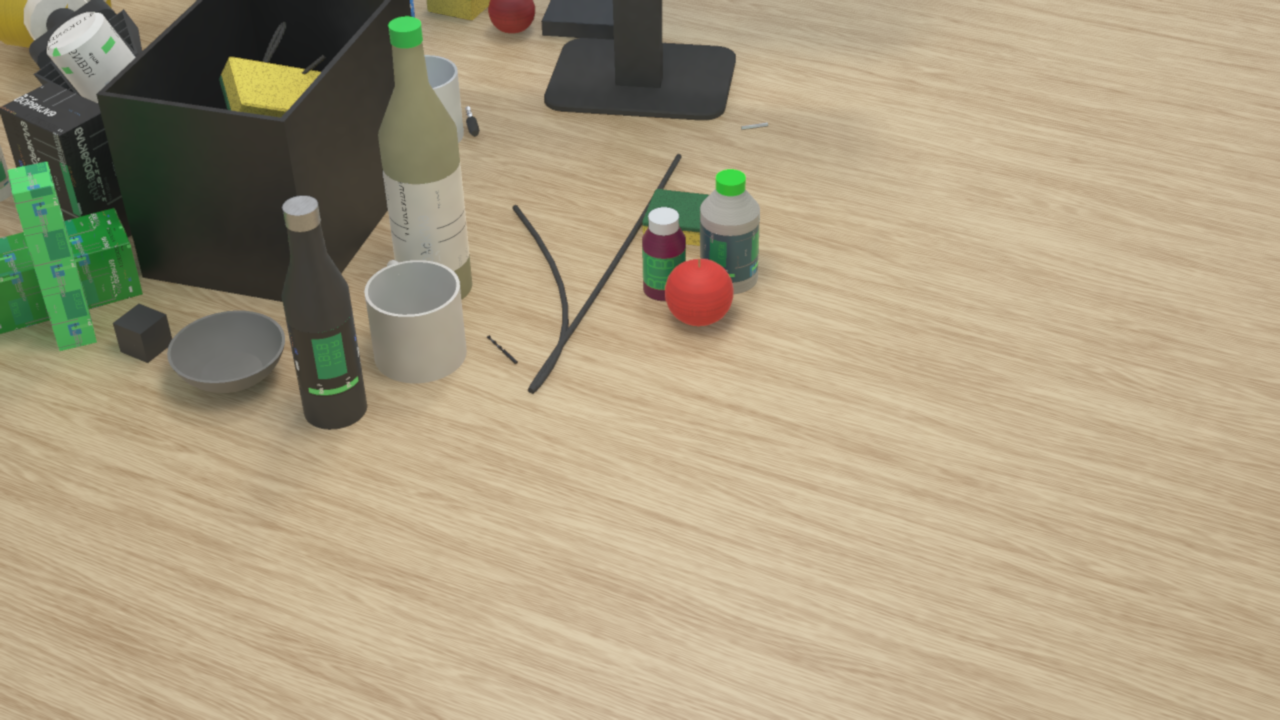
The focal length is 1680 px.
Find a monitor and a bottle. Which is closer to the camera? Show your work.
Monitor: at (641, 71), depth ~ 202.4 cm
Bottle: at (320, 324), depth ~ 149.6 cm
Comparison: 149.6 < 202.4
Answer: bottle
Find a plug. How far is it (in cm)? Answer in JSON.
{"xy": [472, 123], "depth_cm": 197.3}
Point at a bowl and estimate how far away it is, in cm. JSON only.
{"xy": [227, 350], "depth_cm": 166.0}
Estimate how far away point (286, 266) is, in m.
1.697
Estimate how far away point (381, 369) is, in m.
1.634
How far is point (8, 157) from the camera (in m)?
1.958
